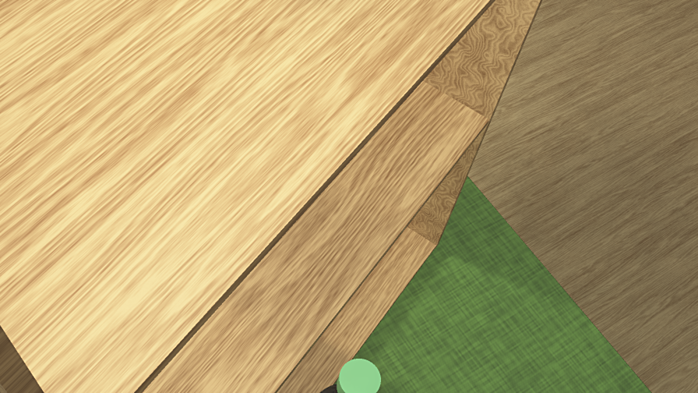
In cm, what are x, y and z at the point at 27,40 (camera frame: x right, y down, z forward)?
(-15.8, -7.7, 37.3)

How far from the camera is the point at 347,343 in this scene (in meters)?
0.79

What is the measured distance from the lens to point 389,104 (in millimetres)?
377

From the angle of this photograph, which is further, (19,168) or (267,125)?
(267,125)

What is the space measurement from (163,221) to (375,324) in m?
0.51

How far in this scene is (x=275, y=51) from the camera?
388mm

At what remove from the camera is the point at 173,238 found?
1.057ft

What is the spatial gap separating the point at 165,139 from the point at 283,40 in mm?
86

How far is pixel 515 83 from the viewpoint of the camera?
2.09 meters

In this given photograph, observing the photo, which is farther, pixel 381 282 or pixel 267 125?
pixel 381 282

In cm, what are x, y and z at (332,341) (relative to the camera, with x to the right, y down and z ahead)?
(-1.7, 15.2, 79.2)

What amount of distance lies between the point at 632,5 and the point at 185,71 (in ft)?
7.35

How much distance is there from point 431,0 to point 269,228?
0.572ft

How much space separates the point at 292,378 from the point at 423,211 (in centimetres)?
23.0

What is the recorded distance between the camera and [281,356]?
538 mm

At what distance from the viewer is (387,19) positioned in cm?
41.0

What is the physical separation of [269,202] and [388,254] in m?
0.53

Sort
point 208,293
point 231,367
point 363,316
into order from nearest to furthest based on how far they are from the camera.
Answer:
point 208,293 < point 231,367 < point 363,316

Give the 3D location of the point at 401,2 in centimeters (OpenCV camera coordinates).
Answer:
(2.9, -10.7, 41.9)

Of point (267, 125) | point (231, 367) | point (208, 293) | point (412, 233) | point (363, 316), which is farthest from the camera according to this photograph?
point (412, 233)

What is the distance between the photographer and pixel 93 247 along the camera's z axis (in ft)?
1.03

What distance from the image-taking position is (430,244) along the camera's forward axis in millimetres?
872

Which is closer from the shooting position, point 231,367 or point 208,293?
point 208,293
